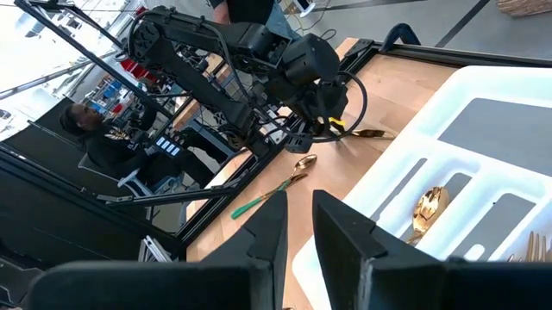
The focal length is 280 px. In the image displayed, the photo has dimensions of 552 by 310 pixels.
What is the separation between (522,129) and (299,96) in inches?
12.09

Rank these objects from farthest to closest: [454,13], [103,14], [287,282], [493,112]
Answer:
1. [103,14]
2. [454,13]
3. [287,282]
4. [493,112]

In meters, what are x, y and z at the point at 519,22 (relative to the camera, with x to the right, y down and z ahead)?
(1.324, -0.715, 1.500)

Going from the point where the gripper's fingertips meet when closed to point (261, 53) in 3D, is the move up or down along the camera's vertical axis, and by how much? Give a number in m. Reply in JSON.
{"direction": "up", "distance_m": 0.179}

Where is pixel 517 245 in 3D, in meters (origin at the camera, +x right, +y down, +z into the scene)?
(0.224, 0.085, 0.256)

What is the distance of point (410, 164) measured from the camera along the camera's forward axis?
1.350 ft

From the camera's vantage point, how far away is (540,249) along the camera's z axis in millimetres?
258

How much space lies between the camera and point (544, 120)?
32.8 cm

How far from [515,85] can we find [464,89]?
0.212ft

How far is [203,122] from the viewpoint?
85.09 inches

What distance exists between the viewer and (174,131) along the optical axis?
2.068 meters

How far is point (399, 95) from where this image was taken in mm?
537

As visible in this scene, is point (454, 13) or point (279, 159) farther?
point (454, 13)

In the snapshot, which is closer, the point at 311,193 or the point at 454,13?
the point at 311,193

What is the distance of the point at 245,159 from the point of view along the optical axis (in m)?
0.770

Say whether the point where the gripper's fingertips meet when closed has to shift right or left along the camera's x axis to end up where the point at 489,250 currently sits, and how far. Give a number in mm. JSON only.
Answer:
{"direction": "right", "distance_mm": 213}

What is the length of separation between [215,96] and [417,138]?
0.417 m

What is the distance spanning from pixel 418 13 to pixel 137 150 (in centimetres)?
246.7

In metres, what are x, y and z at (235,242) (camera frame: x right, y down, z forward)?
(-0.009, 0.020, 0.063)

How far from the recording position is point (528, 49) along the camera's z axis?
4.495 ft

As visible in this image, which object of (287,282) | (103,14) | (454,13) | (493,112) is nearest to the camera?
(493,112)

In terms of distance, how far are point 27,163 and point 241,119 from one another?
1.504 ft

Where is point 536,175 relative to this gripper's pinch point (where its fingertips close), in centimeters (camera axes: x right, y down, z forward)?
(24.3, 0.2, 16.0)

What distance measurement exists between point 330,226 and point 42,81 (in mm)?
4819

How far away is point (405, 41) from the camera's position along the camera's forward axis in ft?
2.052

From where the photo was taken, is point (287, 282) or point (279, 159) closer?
point (287, 282)

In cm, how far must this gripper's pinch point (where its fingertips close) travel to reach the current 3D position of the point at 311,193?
44.6
